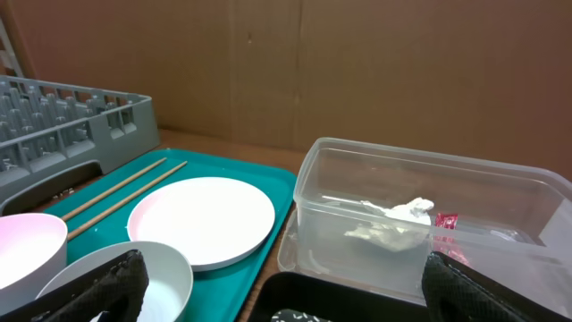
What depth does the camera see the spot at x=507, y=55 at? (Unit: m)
0.472 meters.

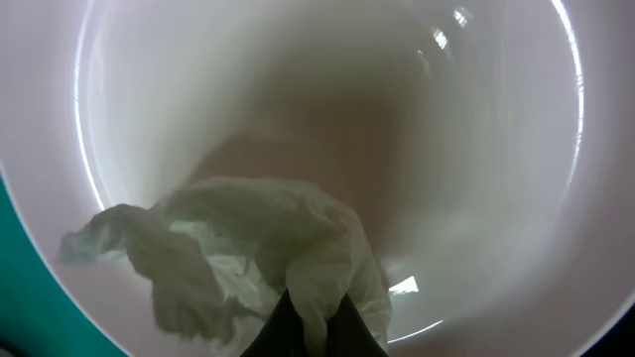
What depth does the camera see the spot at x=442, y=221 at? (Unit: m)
0.112 meters.

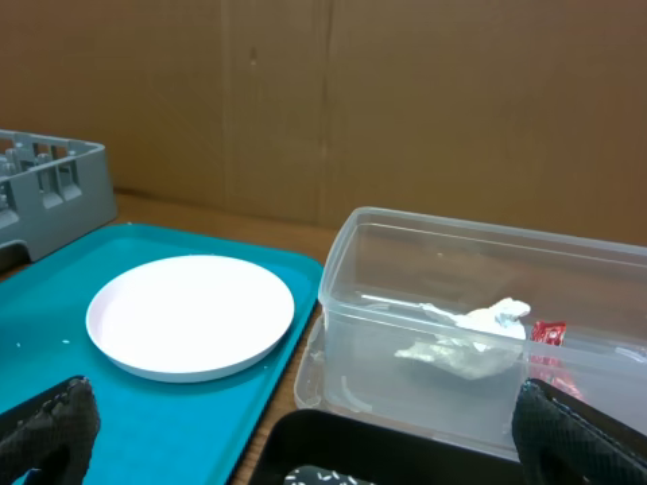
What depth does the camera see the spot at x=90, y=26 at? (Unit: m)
0.613 meters.

